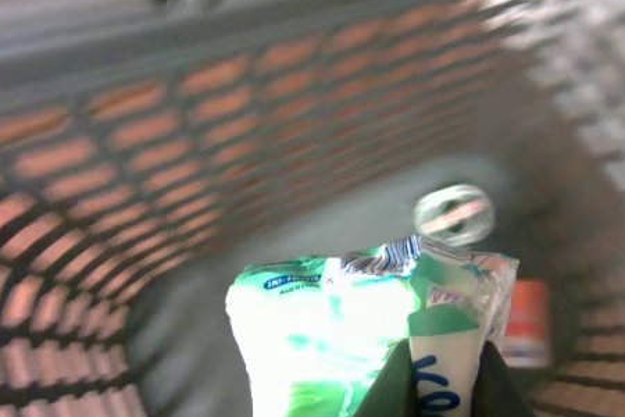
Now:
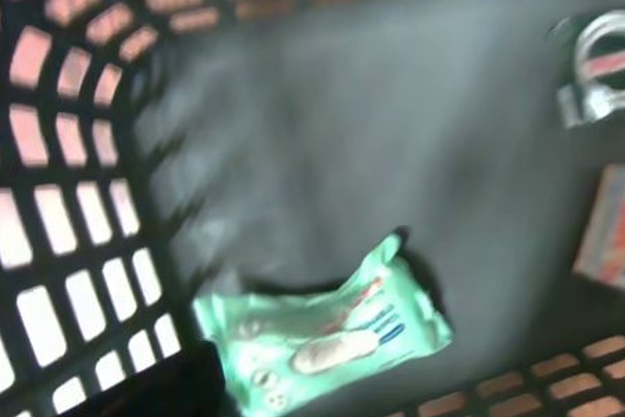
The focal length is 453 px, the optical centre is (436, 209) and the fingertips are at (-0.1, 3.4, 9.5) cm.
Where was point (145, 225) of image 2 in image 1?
[149, 415]
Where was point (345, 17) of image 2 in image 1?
[266, 241]
